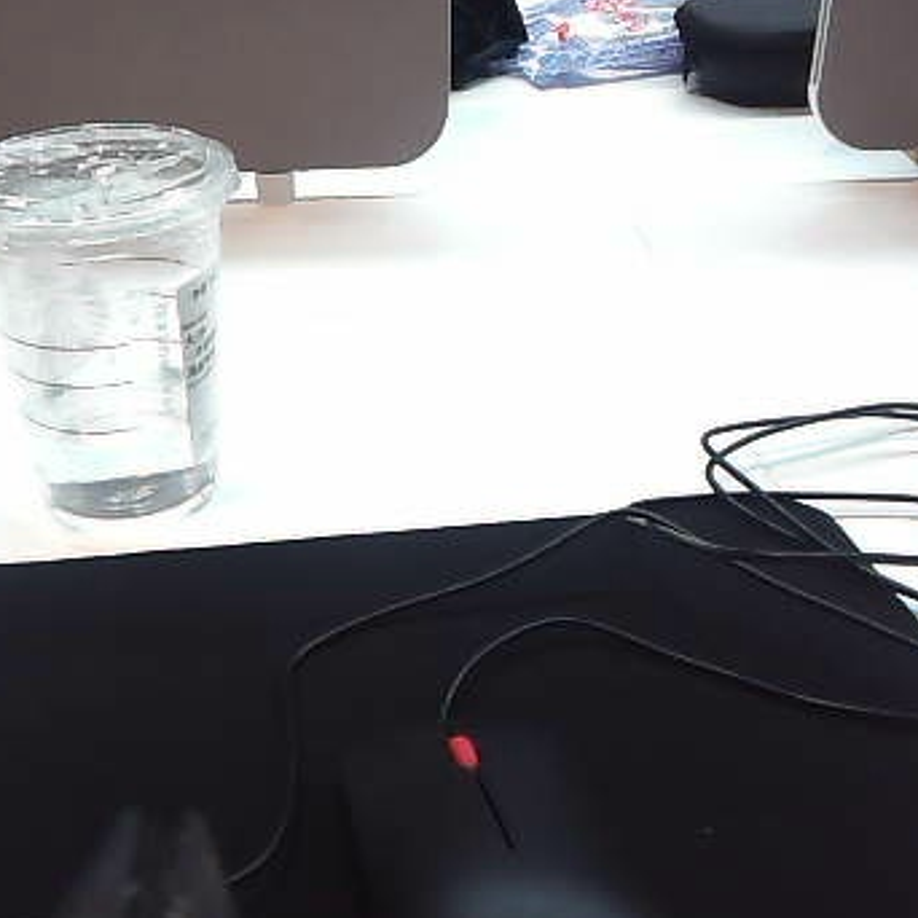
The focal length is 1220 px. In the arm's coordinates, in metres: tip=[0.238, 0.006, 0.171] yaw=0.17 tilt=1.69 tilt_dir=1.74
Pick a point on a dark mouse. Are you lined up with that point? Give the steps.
Dark mouse: at (508, 895)
Where the gripper would land, going straight down: below the picture
Gap right in the picture ~ 0.047 m
Gap up in the picture ~ 0.112 m
Picture right, in the arm's axes = (cos(yaw), sin(yaw)) = (cos(0.17), sin(0.17)) = (0.986, 0.169)
Picture up, in the arm's axes = (-sin(yaw), cos(yaw)) = (-0.169, 0.986)
Move = gap right * picture right + gap up * picture up = 0.047 * (0.986, 0.169) + 0.112 * (-0.169, 0.986) = (0.027, 0.118) m
Goal = tip + move = (0.238, 0.006) + (0.027, 0.118) = (0.265, 0.124) m
Distance to move = sqrt(0.027**2 + 0.118**2) = 0.121 m
Lined up (within 0.02 m)? 0.121 >= 0.02, so no
